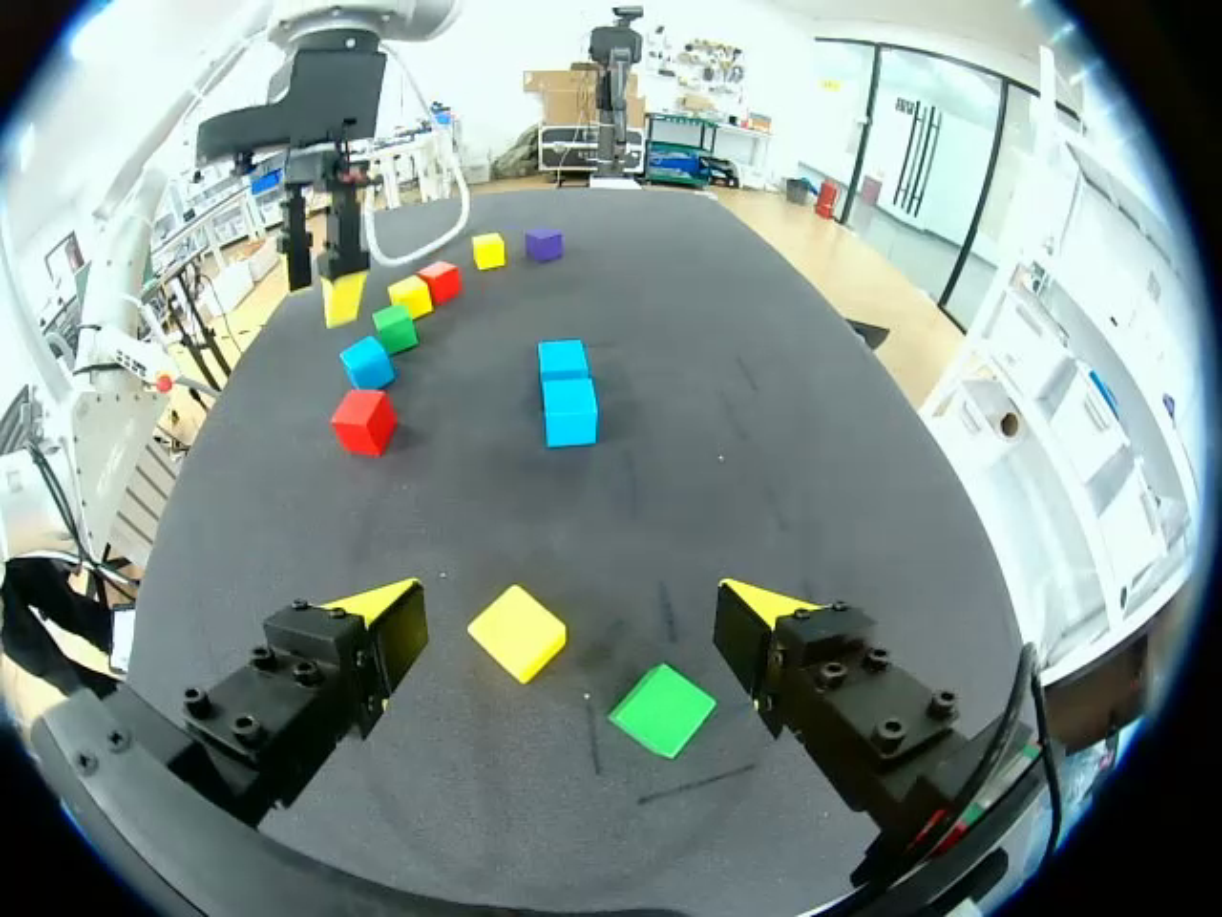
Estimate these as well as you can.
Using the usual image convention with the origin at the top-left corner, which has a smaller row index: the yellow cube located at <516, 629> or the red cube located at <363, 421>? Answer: The red cube
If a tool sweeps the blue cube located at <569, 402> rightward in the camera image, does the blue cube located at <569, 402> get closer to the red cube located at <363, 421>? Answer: No
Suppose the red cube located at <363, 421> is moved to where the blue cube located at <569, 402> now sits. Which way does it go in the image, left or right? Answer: Right
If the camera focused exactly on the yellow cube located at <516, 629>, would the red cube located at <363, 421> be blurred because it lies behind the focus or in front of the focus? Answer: Behind the focus
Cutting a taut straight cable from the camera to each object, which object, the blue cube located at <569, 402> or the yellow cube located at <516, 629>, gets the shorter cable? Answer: The yellow cube
